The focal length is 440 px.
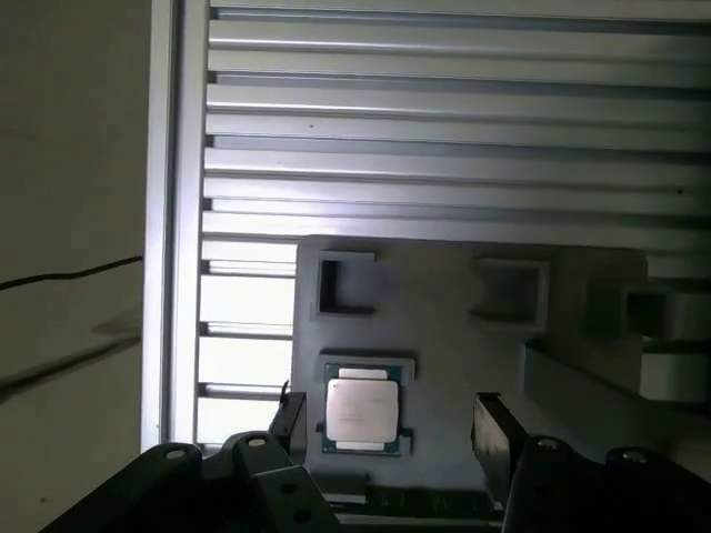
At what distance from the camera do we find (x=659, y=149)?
0.271 meters

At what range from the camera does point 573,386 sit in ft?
0.676

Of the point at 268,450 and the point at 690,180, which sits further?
the point at 690,180

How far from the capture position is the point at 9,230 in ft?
3.603

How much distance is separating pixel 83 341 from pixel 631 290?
1235mm

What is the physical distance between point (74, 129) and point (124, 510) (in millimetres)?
1281

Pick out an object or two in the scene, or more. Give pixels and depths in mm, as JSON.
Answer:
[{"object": "cpu", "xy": [360, 413], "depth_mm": 259}]

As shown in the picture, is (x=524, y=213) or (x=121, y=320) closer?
(x=524, y=213)

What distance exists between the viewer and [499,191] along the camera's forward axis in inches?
10.81

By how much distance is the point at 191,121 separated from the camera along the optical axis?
27.6 cm

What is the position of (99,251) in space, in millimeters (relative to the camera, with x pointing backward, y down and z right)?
(-1104, -52, -651)

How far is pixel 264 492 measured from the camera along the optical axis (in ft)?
0.275

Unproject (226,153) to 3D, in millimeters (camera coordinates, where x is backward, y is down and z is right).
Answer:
(-276, -75, -82)

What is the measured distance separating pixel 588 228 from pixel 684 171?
0.070 m

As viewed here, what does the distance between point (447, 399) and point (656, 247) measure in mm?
163

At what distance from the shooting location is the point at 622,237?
0.898 feet

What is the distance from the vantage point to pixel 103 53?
3.572ft

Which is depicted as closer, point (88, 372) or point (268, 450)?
point (268, 450)
